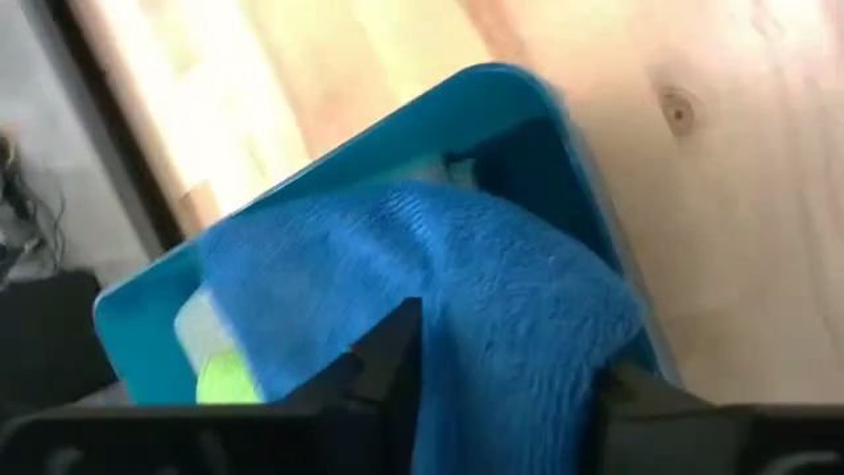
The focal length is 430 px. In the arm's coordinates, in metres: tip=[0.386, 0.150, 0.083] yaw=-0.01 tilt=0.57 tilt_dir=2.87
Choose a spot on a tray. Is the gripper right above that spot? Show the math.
Tray: pixel (132, 310)
Where the gripper would land: (550, 255)
Error right in the image: about -0.204 m
Error up in the image: about -0.042 m
Image right, in the arm's axes = (cos(yaw), sin(yaw)) = (cos(-0.01), sin(-0.01)) = (1.000, -0.010)
Image up, in the arm's axes = (-sin(yaw), cos(yaw)) = (0.010, 1.000)
Move = error right * image right + error up * image up = -0.204 * (1.000, -0.010) + (-0.042) * (0.010, 1.000) = (-0.204, -0.040) m
Target = tip + move = (0.386, 0.150) + (-0.204, -0.040) = (0.182, 0.110) m
Distance to move = sqrt((-0.204)^2 + (-0.040)^2) = 0.208 m
Lined up (within 0.02 m)? 0.208 >= 0.02, so no
